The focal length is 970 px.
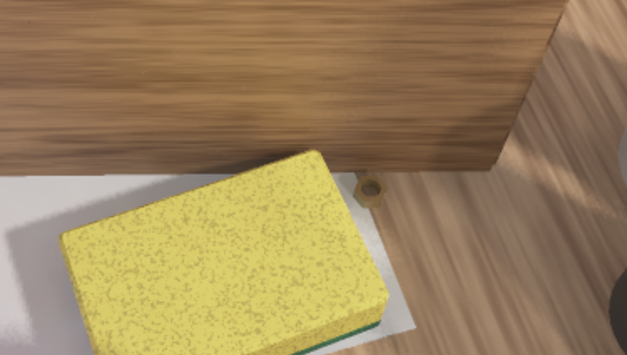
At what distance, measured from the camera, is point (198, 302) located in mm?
372

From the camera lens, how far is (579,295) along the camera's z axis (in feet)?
1.371

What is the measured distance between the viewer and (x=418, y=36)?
0.354m

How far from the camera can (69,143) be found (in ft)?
1.329

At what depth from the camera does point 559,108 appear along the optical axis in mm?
466

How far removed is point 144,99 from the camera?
1.247ft

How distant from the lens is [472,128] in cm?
41.1
